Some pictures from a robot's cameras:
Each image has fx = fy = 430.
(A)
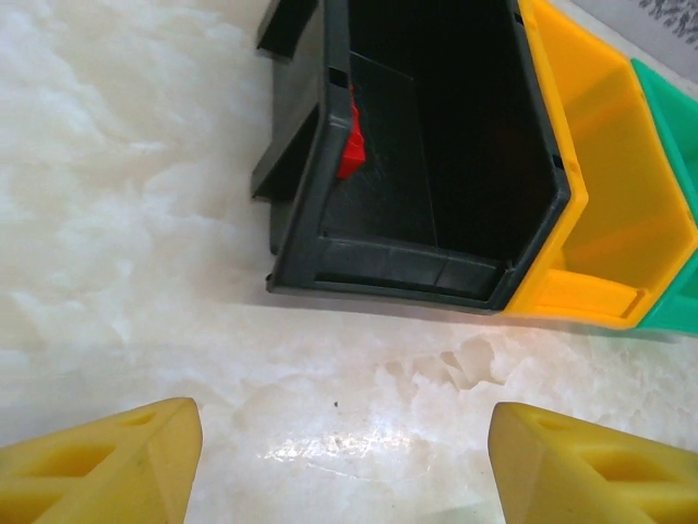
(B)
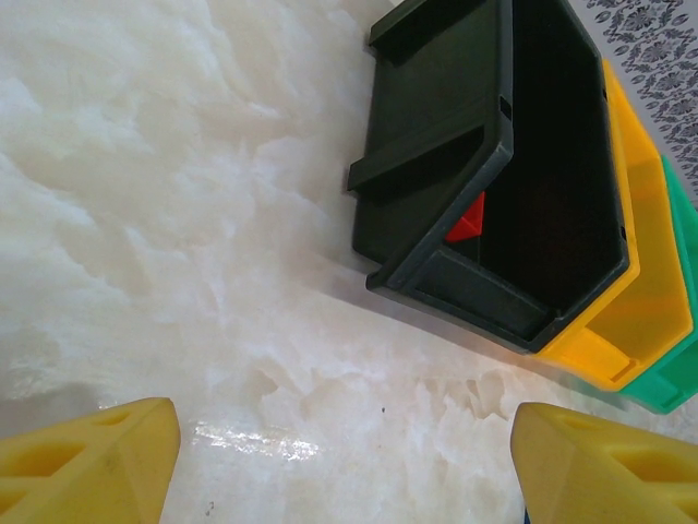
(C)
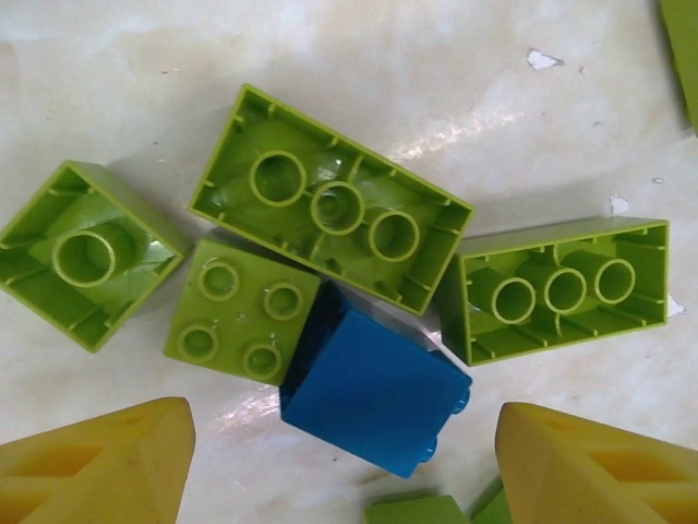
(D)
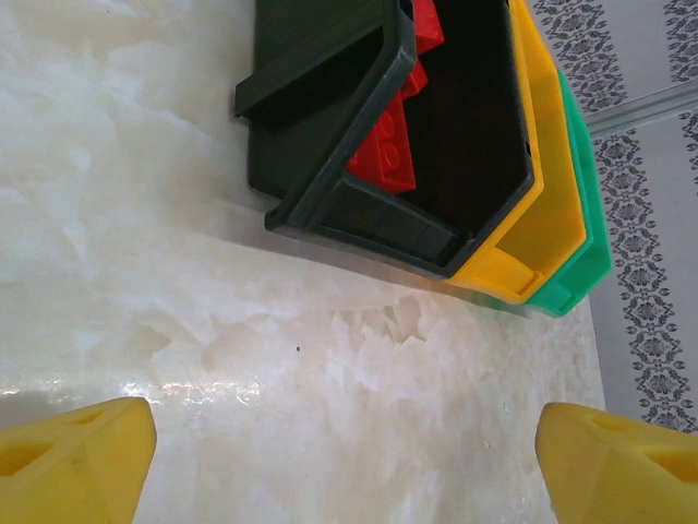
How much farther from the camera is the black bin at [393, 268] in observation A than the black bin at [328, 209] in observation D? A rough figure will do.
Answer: 0.03 meters
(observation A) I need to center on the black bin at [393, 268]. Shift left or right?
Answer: Right
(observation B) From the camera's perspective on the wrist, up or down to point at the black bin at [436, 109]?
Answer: Up
